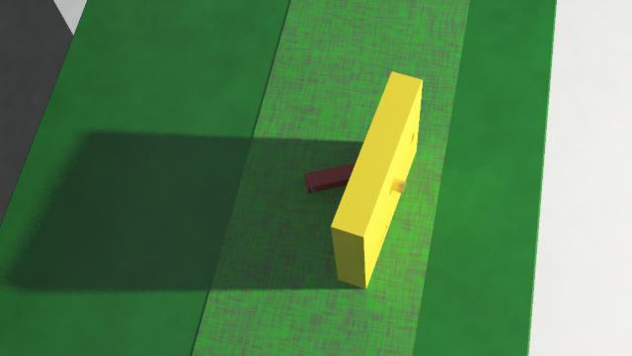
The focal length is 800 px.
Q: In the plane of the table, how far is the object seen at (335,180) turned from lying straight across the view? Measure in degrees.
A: Around 11 deg
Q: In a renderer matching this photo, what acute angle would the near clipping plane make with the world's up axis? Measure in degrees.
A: Around 64 deg
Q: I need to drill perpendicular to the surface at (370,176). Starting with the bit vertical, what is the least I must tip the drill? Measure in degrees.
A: Around 0 deg
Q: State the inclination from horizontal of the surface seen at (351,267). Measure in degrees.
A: Around 90 deg
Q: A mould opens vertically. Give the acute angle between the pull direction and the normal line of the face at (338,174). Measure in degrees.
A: Around 1 deg
